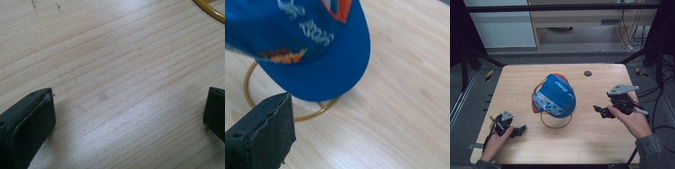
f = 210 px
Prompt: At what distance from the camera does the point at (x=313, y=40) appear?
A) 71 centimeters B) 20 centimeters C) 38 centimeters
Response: B

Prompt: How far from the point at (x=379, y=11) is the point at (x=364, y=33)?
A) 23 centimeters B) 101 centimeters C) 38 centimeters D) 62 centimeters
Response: A

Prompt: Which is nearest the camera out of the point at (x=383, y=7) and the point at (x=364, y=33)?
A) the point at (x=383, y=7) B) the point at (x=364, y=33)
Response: B

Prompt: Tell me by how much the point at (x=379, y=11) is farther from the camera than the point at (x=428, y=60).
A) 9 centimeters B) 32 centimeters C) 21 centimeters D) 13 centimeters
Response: A

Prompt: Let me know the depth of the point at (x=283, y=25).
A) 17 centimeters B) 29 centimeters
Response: A

